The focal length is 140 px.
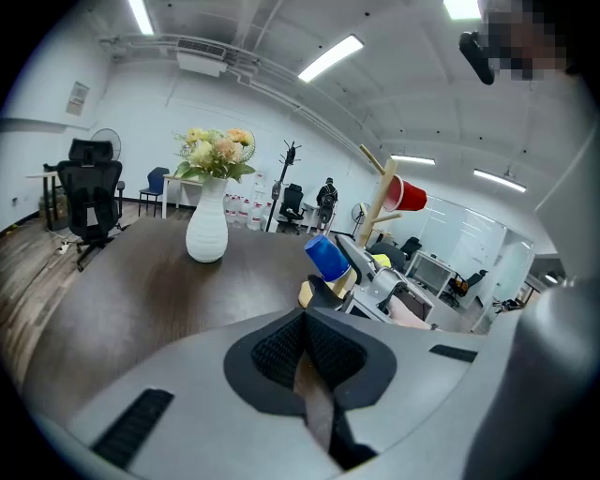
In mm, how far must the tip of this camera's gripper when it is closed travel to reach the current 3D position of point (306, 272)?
315

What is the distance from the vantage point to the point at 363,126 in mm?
2562

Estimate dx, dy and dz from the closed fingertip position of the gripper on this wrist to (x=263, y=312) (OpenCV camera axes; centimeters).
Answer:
(-7.6, 8.3, 12.8)

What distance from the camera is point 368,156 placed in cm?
21.5

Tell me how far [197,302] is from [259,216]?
2.630 m

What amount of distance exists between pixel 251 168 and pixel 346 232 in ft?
16.760

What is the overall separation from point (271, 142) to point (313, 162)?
3.986 feet

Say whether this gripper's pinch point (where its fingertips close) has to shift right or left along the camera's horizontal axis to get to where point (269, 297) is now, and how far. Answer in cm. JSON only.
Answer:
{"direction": "left", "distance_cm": 7.3}

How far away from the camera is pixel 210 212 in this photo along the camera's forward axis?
0.273 m

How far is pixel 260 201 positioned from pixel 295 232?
1084 millimetres

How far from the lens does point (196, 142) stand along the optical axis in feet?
0.733

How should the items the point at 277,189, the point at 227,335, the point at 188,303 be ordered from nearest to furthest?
the point at 227,335 < the point at 188,303 < the point at 277,189

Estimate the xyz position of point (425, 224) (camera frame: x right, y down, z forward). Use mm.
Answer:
(3502, -389, 3243)

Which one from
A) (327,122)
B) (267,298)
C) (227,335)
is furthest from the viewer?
(327,122)

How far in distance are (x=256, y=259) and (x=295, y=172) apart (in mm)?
3391

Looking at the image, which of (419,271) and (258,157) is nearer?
(258,157)

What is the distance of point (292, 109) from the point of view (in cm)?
262.0

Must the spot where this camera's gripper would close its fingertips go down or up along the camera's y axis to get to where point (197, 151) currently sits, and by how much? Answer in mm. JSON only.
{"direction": "up", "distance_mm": 218}

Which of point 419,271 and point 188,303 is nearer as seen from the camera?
point 188,303

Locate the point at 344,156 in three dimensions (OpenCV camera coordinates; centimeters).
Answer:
(131.0, -248.7, 383.1)

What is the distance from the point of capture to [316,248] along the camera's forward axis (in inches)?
9.92

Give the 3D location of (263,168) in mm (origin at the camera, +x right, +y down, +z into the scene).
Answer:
(-831, -1571, 2929)

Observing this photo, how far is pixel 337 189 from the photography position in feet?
13.691

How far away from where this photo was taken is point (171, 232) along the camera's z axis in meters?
0.357

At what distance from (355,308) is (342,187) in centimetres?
459.4

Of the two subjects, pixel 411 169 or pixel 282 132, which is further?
pixel 411 169

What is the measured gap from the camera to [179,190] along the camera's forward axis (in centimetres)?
227.0
